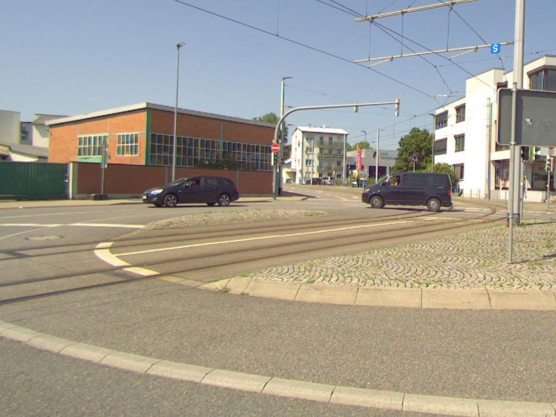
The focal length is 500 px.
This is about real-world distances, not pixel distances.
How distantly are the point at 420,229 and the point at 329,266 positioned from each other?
7835 millimetres

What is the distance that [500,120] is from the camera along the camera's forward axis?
736 cm

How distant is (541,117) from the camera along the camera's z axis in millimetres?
7404

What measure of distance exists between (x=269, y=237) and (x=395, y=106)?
23.5 m

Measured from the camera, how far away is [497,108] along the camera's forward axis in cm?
733

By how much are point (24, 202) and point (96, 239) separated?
50.2ft

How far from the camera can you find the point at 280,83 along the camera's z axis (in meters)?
43.2

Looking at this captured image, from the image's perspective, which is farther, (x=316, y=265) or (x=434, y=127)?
(x=434, y=127)

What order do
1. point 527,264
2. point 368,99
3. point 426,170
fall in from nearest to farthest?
1. point 527,264
2. point 368,99
3. point 426,170

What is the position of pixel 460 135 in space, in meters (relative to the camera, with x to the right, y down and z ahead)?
(21.72, -8.33, 57.13)

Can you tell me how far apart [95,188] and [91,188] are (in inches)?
7.7

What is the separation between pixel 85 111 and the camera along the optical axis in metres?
37.7

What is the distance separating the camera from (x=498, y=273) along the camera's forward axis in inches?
248

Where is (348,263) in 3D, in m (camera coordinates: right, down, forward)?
(1.07, 0.80, 7.53)

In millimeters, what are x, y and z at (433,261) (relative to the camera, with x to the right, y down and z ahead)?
(2386, 790, 7475)

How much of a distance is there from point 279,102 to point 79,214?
1097 inches

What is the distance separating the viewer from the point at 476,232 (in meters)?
11.7

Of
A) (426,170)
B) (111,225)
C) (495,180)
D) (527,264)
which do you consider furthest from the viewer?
(426,170)

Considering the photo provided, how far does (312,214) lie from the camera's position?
1898 cm

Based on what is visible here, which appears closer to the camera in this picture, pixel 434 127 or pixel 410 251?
pixel 410 251

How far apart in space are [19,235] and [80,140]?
1099 inches

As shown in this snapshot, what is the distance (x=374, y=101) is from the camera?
110ft

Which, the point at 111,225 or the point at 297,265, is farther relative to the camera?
the point at 111,225
